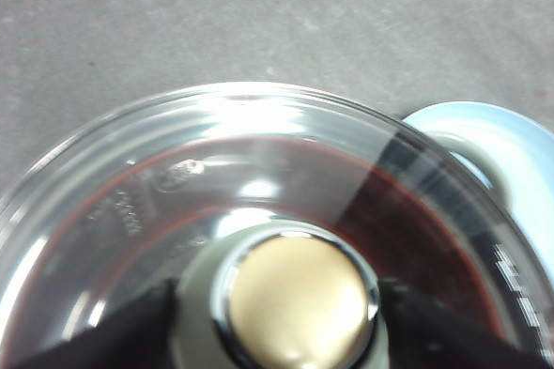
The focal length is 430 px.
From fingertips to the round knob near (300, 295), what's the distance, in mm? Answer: 20 millimetres
